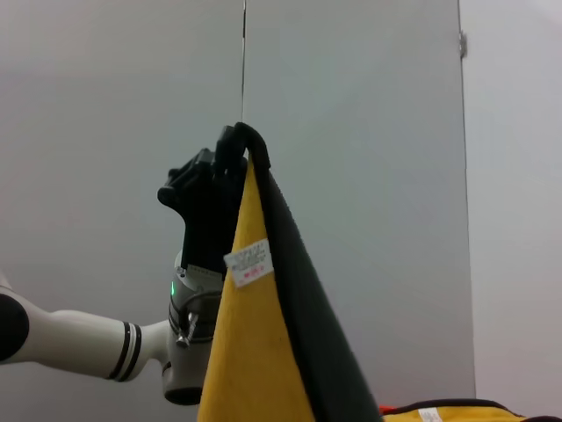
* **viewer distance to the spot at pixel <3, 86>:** 73.0 centimeters
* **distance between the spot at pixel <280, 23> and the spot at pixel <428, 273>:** 46.2 centimeters
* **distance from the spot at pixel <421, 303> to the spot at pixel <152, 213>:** 43.5 centimeters
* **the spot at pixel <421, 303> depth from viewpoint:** 83.9 centimeters
